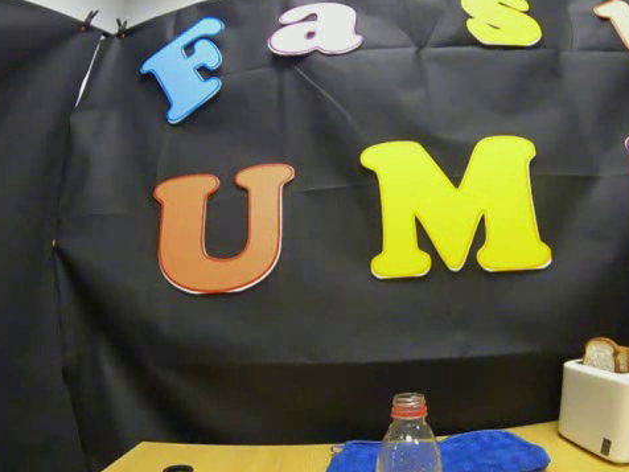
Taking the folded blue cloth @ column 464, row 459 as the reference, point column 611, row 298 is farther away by 17.2 cm.
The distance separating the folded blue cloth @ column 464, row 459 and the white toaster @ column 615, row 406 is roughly 24.6 cm.
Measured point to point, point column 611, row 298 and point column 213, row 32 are 117.6 cm apart.
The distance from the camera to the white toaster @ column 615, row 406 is 44.8 cm.
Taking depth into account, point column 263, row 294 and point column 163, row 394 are 31.4 cm apart.
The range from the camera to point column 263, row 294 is 76.6 cm.
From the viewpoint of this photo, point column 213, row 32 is 101.6 cm away.
